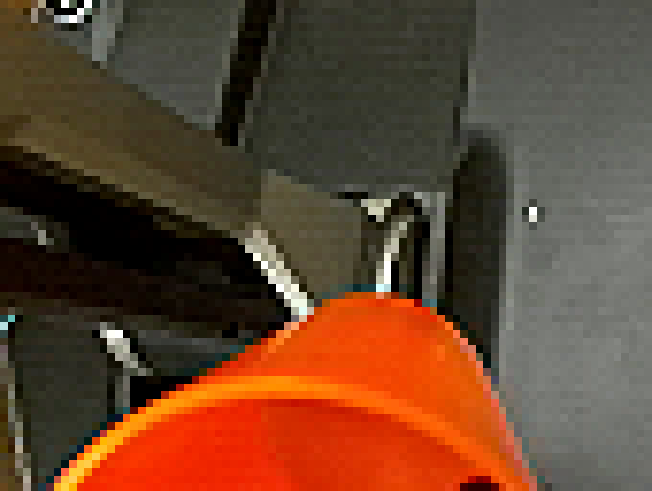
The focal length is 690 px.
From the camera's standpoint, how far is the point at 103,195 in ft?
0.845

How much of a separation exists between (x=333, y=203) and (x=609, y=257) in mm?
171

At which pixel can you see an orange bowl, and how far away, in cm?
(302, 441), 16.3 cm

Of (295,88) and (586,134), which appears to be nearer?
(586,134)

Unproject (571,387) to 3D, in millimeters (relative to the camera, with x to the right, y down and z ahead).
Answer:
(138, 80, 381)

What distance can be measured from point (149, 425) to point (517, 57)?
0.388 m

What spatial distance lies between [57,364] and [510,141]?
0.372 meters

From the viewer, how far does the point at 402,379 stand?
0.377 ft

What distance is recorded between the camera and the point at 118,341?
439 millimetres

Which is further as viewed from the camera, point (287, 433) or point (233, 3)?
point (233, 3)

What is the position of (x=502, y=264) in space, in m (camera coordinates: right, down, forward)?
(0.107, 0.012, 0.411)

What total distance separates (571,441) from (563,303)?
7.7 centimetres

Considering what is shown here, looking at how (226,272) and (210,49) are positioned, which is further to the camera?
(210,49)

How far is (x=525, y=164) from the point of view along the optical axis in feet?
1.380

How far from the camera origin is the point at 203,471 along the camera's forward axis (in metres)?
0.147

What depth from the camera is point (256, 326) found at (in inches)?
12.31

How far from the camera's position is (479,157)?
43.2 centimetres

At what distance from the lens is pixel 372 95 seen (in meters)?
0.521
